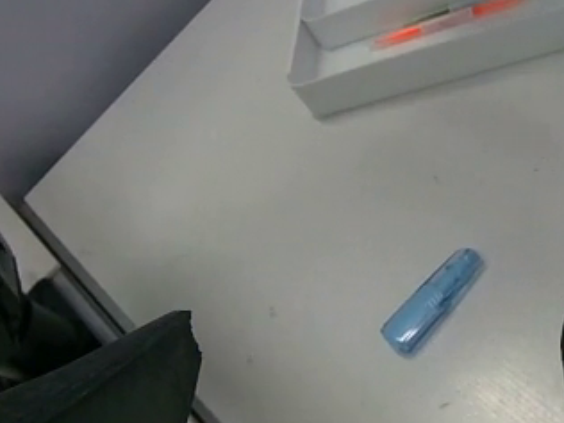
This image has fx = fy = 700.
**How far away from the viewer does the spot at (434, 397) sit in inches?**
16.8 in

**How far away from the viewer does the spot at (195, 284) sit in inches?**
23.5 in

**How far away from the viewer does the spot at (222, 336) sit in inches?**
21.7 in

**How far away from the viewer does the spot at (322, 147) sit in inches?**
23.9 in

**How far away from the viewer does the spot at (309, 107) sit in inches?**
24.4 in

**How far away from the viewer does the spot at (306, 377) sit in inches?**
19.3 in

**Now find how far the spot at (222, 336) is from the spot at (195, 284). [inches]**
2.5 in

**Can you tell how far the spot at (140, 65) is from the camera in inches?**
34.4 in

